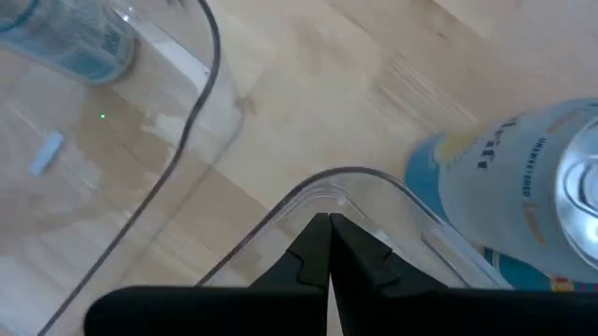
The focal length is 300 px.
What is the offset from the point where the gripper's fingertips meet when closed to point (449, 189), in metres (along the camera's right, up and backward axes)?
(0.061, 0.010, -0.034)

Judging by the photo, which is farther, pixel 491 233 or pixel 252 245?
pixel 252 245

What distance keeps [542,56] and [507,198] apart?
169 millimetres

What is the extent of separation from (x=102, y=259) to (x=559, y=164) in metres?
0.259

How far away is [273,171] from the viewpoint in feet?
0.695

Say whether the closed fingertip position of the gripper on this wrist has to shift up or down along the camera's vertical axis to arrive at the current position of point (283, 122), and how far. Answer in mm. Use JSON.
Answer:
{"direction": "up", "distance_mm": 52}

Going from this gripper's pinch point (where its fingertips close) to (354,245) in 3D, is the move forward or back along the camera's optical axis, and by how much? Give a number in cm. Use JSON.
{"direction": "back", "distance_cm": 3.2}

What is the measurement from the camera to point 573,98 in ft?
0.692

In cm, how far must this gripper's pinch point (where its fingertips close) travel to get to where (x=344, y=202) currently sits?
10.4

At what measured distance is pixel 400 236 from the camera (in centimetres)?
21.1

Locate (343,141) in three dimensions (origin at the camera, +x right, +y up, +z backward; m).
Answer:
(0.030, 0.020, -0.211)

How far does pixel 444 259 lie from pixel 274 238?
0.120 metres

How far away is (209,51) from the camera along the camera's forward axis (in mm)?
212

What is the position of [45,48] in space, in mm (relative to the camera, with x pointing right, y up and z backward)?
(-126, 61, -149)

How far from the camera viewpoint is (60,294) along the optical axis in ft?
0.697

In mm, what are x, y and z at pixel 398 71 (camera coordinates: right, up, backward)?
(69, 69, -211)

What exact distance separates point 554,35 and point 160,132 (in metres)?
0.285

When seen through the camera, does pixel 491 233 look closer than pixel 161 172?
Yes

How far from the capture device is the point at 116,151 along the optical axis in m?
0.213

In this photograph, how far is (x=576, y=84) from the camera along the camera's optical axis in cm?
21.0

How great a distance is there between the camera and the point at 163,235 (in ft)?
0.696

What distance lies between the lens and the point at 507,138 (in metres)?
0.112

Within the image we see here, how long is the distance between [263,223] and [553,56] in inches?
9.23
